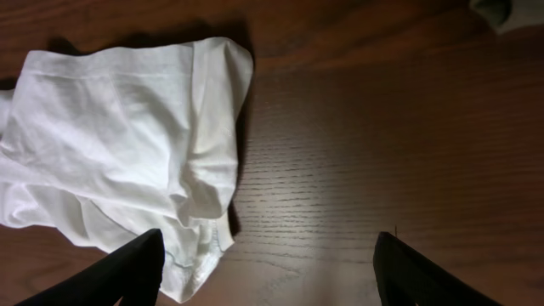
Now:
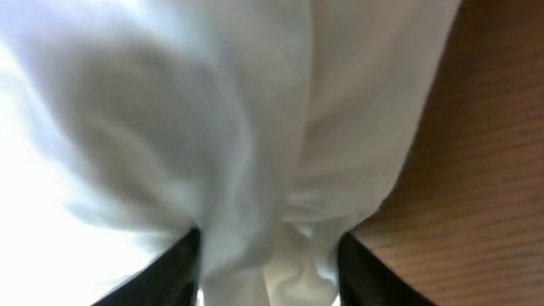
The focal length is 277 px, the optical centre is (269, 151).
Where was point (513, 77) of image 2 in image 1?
[285, 146]
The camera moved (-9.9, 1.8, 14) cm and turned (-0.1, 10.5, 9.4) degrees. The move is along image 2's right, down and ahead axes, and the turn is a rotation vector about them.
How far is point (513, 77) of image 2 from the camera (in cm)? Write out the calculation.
Match in image 1: (285, 146)
Lens distortion: small
Corrected for the turn = (285, 146) rotated by (0.1, -10.5, -9.4) degrees = (233, 147)
Disparity in x = 233 - 513 = -280 px
Pixels from centre = 233 - 269 = -36 px
Depth = (focal length × move right - pixels from centre × move ahead) / disparity = (277 × (-9.9) - (-36) × 14) / (-280) = (-2742.3 - (-504)) / (-280) = -2238.3 / (-280) = 8.0 cm
